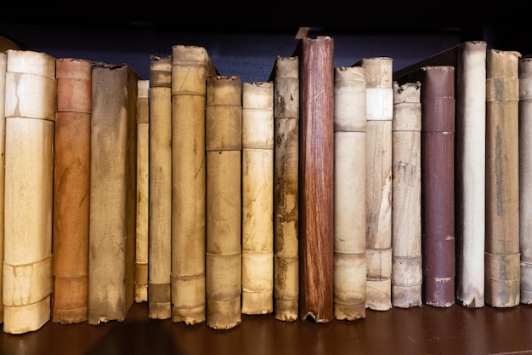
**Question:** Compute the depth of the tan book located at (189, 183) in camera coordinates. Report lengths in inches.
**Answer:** It's 22.1 in away.

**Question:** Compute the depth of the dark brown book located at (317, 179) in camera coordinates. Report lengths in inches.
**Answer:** It's 22.3 in away.

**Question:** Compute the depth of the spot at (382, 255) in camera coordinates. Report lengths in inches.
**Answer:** It's 23.5 in away.

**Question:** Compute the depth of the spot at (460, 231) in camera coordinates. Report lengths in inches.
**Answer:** It's 24.1 in away.

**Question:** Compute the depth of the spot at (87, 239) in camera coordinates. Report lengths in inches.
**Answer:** It's 22.5 in away.

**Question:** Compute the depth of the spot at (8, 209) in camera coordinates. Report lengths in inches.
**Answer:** It's 21.4 in away.

